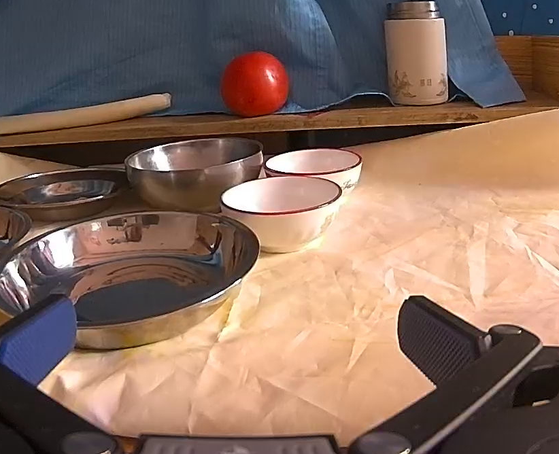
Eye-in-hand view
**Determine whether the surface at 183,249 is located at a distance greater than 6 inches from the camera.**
yes

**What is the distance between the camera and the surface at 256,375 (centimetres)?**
around 21.2 centimetres

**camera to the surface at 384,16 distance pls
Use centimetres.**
around 52.4 centimetres

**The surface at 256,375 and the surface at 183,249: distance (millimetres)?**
around 128 millimetres

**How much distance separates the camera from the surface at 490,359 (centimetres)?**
around 8.0 centimetres

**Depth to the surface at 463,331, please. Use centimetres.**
around 10.0 centimetres

